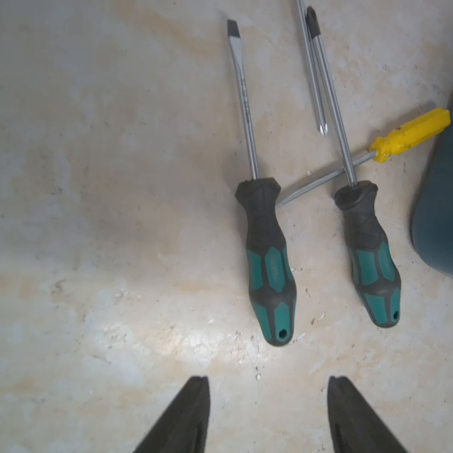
Input: How far are the tips of the gripper jaws from the green flat-blade screwdriver at pixel x=267, y=255?
Output: 0.066 m
Input: Relative to my fingertips, how far to the side is the green cross-head twin at pixel x=370, y=251?
Output: Right: 0.076 m
Input: Are my fingertips within 0.12 m of the slimmer yellow screwdriver at pixel x=407, y=133? Reply YES or NO.
Output: NO
Input: Tell me the along-axis distance from the gripper's tips to the green cross-head twin at pixel x=370, y=251.
Output: 0.091 m
